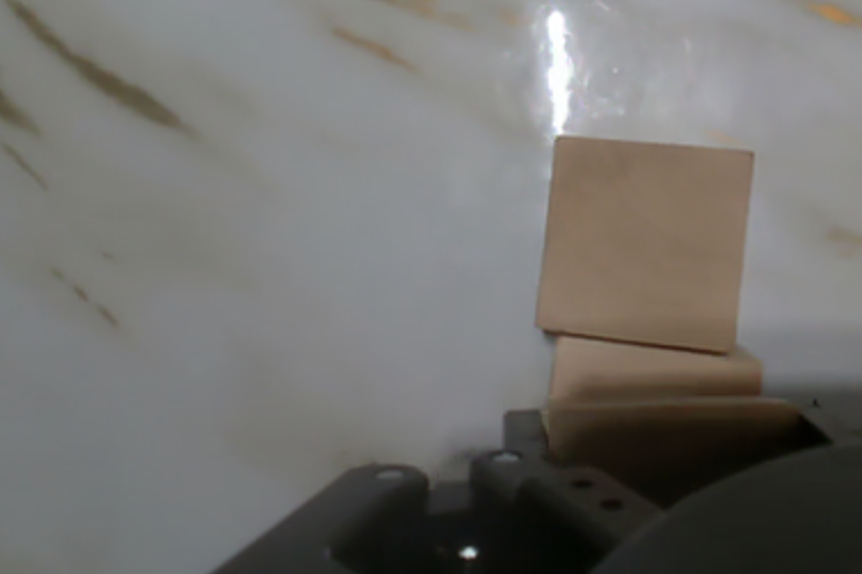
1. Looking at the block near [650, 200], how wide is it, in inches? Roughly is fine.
The block near [650, 200]: about 2 in.
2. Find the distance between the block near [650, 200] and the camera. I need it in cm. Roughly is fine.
Looks like 25 cm.
